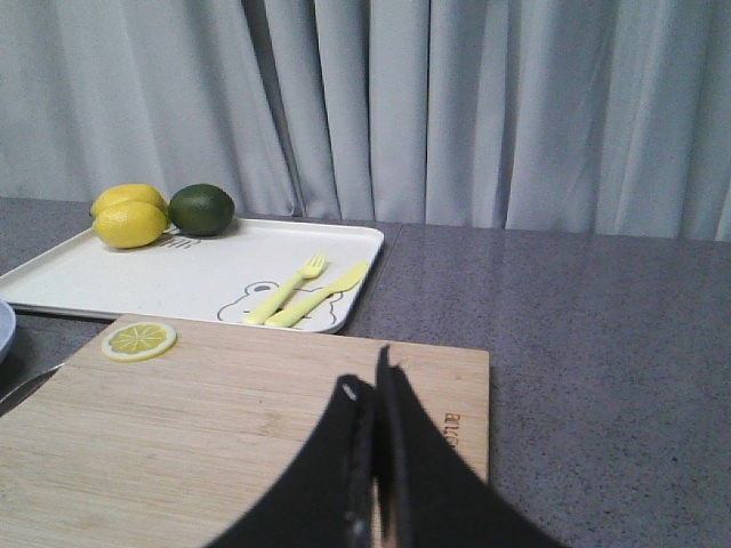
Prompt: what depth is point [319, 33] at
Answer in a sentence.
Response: The range from the camera to point [319, 33] is 70.5 cm.

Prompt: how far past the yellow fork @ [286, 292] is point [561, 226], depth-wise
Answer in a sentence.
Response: Along the depth axis, point [561, 226] lies beyond the yellow fork @ [286, 292] by 18.4 cm.

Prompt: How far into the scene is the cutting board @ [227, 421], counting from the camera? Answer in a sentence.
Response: The camera is separated from the cutting board @ [227, 421] by 38.0 cm.

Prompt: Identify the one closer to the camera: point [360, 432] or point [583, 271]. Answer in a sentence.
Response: Of point [583, 271] and point [360, 432], the one nearer the lens is point [360, 432].

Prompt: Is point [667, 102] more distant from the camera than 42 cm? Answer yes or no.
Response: yes

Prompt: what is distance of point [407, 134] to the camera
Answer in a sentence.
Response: Point [407, 134] is at a depth of 73.0 cm.

